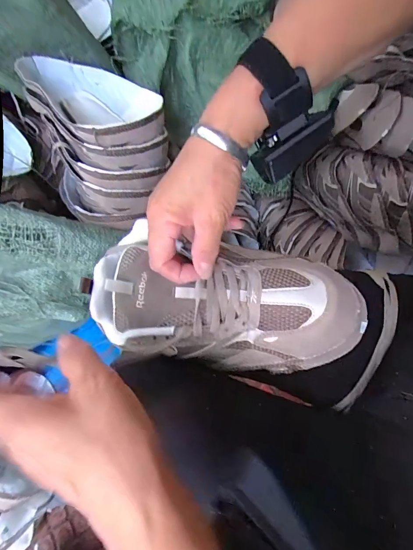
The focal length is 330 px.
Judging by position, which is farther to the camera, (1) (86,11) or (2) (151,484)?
(1) (86,11)

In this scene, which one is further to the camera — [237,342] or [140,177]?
[140,177]

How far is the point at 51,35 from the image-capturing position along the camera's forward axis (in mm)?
558

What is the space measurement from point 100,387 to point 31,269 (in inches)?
14.82

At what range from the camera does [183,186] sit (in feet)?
0.790

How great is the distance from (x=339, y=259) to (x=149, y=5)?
24.96 inches

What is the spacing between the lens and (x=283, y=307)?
0.282m

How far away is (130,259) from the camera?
0.303m

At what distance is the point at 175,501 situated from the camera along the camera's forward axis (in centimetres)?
15.6

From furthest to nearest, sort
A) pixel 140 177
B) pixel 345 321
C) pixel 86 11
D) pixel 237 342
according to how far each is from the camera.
pixel 86 11 > pixel 140 177 > pixel 237 342 > pixel 345 321

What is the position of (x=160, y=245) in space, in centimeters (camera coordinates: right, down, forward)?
(-3.6, -2.4, 26.1)

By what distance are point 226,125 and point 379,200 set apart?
18.51 inches

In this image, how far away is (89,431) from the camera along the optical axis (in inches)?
6.44

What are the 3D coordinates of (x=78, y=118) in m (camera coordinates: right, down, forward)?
(-0.213, -0.261, 0.546)

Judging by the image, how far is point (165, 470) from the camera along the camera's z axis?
0.166 meters

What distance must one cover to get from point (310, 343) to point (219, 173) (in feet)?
0.534

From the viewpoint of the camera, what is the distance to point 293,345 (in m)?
0.290

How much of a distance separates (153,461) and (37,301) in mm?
403

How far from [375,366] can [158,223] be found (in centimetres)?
24.9

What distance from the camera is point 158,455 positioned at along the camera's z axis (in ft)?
0.552

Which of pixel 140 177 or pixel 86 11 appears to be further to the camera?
pixel 86 11

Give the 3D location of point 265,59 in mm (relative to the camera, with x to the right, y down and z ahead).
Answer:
(39, -142, 216)

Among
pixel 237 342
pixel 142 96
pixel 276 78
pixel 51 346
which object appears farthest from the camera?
pixel 51 346
